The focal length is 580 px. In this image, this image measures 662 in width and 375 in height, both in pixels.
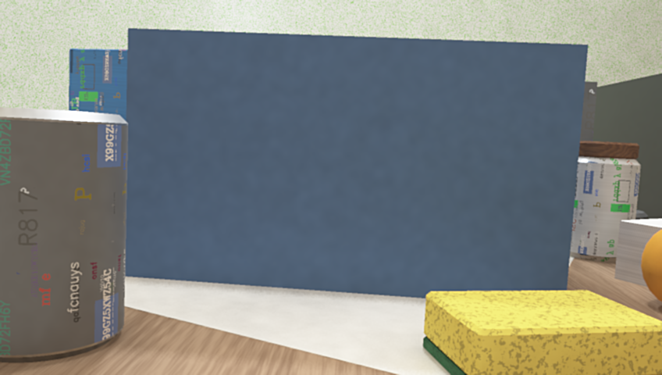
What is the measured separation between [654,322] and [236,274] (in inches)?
9.87

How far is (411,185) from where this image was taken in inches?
15.06

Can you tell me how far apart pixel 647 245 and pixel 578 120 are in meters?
0.10

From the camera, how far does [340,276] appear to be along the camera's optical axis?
39.2 cm

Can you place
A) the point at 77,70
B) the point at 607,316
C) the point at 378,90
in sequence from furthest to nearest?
the point at 77,70 > the point at 378,90 > the point at 607,316

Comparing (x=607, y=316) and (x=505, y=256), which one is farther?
(x=505, y=256)

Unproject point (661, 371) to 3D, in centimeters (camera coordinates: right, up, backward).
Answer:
(14.5, -8.1, -25.5)

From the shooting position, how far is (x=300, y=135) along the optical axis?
386 mm

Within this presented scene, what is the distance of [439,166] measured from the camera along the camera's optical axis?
380mm

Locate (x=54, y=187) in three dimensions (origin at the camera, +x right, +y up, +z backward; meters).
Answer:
(-0.118, 0.000, -0.247)

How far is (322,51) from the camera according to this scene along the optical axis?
38.0 centimetres

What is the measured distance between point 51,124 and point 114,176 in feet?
0.12

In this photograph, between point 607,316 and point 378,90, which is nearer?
point 607,316

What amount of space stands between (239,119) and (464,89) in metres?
0.15

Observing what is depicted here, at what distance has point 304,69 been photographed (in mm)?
382

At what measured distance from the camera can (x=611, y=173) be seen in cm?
53.4

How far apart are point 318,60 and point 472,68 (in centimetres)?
10.0

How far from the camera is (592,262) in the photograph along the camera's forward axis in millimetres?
542

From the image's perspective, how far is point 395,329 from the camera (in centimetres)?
32.2

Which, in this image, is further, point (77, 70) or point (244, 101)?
point (77, 70)

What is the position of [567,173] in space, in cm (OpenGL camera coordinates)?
(15.2, 0.9, -37.3)

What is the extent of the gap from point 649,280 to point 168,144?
1.100 ft

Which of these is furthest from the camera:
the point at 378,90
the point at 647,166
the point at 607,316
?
the point at 647,166
